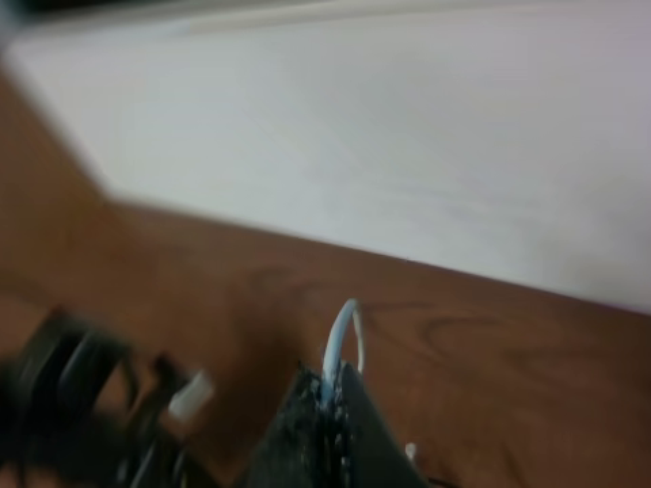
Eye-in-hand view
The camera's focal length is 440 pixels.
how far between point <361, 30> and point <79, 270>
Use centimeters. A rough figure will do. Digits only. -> 72
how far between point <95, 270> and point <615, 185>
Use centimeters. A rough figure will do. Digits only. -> 84
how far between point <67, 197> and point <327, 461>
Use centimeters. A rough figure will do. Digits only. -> 106
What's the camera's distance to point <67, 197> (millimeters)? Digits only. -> 949
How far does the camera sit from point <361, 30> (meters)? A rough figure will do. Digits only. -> 0.43
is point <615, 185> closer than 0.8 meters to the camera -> yes
